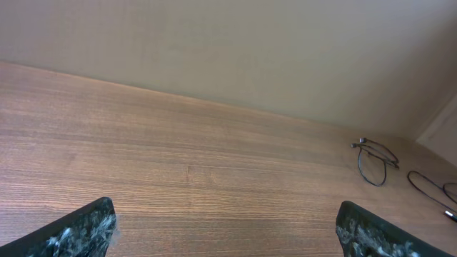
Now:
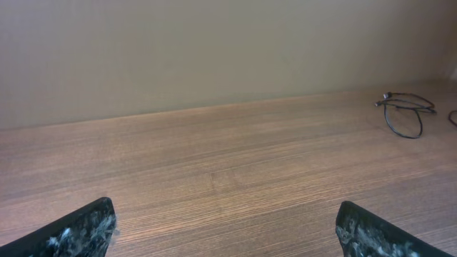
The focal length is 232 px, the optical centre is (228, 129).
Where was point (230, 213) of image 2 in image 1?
[199, 210]
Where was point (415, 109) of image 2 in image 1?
[384, 160]
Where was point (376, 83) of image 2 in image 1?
[356, 126]
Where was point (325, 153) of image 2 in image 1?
[299, 177]
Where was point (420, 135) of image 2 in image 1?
[381, 185]
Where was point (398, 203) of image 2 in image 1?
hidden
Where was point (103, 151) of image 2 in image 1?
[82, 112]
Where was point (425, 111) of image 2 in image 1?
[391, 164]
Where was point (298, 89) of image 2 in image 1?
[287, 110]
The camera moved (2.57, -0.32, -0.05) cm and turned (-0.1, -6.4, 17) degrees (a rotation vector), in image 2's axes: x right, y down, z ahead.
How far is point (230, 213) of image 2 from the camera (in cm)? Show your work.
Same point in image 1: (199, 210)
Lens distortion: small
With the camera's turn undone = (199, 210) rotated by (0.1, 6.4, -17) degrees = (249, 211)
Parallax in x = 249 - 230 = 19 px
Pixels from centre = 249 - 228 = 21 px
Depth = (focal length * move right - pixels from centre * move ahead) / parallax = (232 * 2.57 - 21 * (-0.05)) / 19 = (596.24 - (-1.05)) / 19 = 597.29 / 19 = 31.4 cm
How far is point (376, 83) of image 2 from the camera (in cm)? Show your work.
Same point in image 1: (356, 126)
Lens distortion: small
With the camera's turn undone = (356, 126) rotated by (0.1, 6.4, -17) degrees = (385, 81)
Parallax in x = 385 - 376 = 9 px, too small to triangulate
Estimated depth: about 77.7 cm
